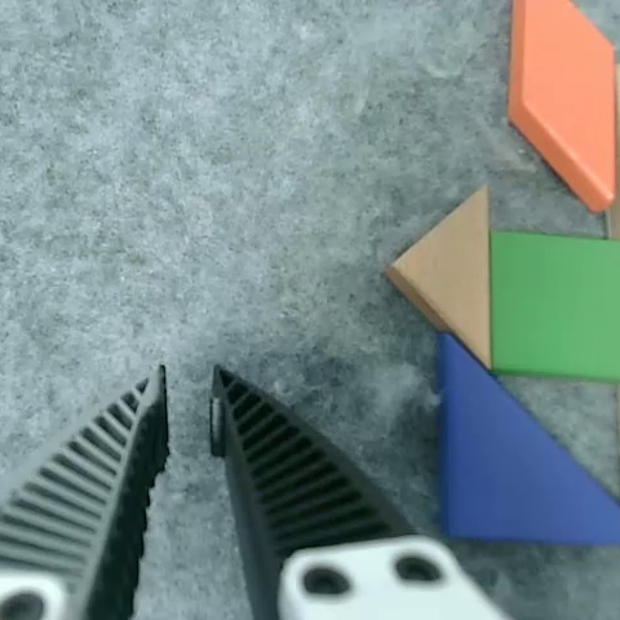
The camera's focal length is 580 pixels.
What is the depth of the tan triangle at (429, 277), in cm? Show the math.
Actual span ~ 2.4 cm
Edge pixels: (388, 277), (488, 277)
Span in the image = 488 - 388 = 100 px
Depth = focal length * actual span / span in the image = 580 * 2.4 / 100 = 13.9 cm
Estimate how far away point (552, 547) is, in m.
0.141
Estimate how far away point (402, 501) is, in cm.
14.5
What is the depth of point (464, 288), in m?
0.145
